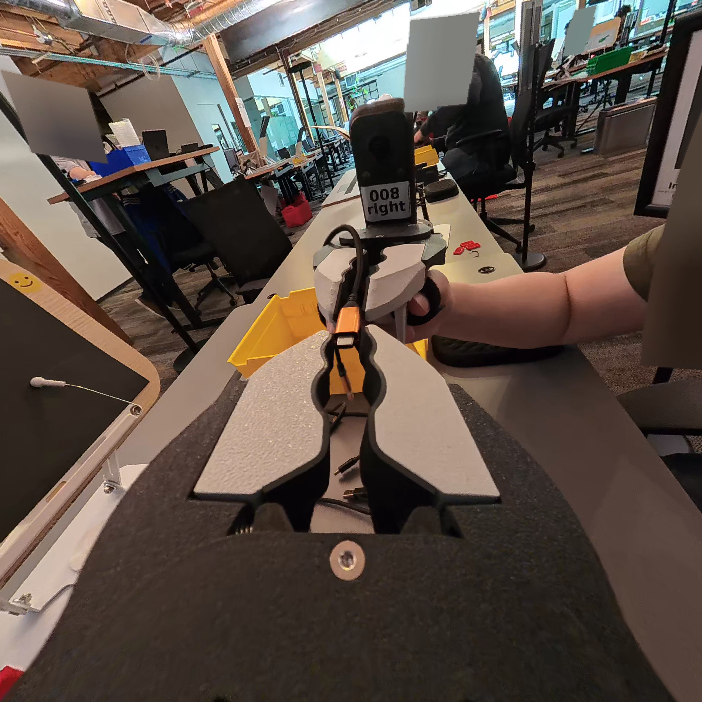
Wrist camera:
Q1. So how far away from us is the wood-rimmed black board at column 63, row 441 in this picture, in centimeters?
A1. about 29.8 centimeters

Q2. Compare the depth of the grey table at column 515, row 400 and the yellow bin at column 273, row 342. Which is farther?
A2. the yellow bin

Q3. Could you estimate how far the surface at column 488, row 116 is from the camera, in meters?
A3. about 1.692 meters

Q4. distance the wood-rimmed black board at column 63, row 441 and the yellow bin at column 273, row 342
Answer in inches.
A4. about 12.9 inches

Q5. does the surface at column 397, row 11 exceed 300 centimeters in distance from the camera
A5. yep

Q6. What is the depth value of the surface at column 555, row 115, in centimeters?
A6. about 355.0 centimeters

